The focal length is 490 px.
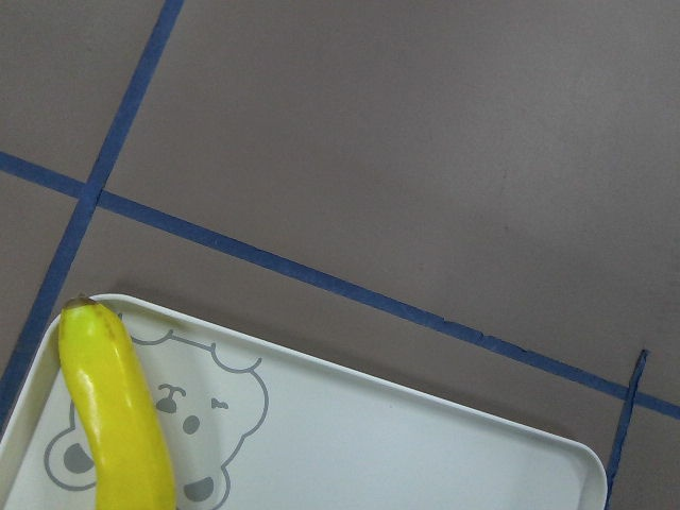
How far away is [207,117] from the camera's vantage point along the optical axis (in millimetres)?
301

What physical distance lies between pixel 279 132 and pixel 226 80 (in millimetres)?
45

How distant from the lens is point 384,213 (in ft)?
1.075

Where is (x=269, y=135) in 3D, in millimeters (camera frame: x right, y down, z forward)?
(-45, -77, 310)

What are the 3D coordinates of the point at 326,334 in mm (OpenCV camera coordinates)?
(-9, 48, 313)

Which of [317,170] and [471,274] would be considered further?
[471,274]

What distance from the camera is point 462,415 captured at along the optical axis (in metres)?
0.331

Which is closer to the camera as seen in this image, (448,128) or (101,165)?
(101,165)

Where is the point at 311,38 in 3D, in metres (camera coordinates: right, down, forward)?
(-0.019, -0.142, 0.320)

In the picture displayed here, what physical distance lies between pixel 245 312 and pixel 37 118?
0.160 metres

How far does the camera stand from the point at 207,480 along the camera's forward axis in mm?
289

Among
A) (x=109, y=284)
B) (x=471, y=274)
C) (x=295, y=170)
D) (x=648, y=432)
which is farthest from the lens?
(x=648, y=432)

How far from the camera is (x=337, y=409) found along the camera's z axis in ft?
1.020

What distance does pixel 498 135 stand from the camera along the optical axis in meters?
0.354

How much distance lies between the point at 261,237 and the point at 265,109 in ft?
0.264

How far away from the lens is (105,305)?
0.276m

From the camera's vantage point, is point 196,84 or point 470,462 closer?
point 196,84

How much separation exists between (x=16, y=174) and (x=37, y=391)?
11.9cm

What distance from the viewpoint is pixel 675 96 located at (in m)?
0.399

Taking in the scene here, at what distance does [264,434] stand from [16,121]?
0.227 metres

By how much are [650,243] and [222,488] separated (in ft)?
1.173

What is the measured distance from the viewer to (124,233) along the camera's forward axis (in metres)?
0.285

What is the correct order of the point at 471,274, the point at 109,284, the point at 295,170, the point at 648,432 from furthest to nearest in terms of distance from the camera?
the point at 648,432 > the point at 471,274 > the point at 295,170 > the point at 109,284
